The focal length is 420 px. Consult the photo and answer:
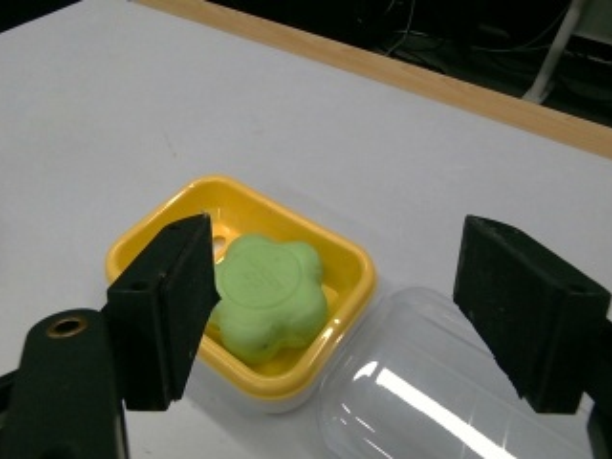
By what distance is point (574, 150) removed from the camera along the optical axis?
1.068 feet

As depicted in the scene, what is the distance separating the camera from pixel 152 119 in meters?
0.358

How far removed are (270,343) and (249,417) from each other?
4.3cm

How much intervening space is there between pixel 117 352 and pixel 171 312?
1.0 centimetres

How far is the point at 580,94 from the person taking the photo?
1.585m

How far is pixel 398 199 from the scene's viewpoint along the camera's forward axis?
293 mm

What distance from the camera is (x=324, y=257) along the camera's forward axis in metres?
0.231

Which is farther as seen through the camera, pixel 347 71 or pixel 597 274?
pixel 347 71

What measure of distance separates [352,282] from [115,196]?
187mm

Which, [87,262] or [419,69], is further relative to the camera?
[419,69]

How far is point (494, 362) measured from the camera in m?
0.215

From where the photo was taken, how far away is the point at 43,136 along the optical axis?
0.344 m

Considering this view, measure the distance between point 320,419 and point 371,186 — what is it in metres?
0.165

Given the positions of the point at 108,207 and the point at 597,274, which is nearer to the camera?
the point at 597,274

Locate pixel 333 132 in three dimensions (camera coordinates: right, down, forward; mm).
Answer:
(23, -79, 342)

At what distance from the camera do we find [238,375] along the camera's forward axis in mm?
178

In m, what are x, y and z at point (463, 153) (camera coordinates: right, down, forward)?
(0.122, -0.059, 0.323)
